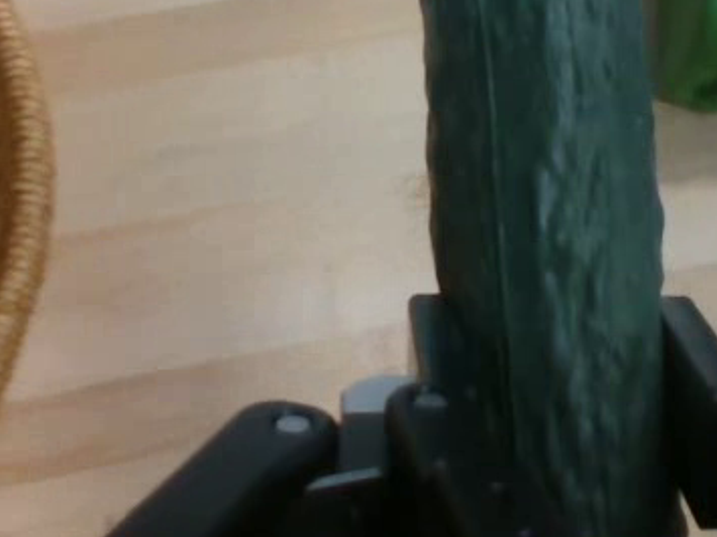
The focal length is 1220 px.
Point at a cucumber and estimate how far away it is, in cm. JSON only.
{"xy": [542, 164], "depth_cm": 15.5}
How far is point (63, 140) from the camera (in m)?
0.40
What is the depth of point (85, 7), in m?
0.41
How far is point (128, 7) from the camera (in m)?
0.42
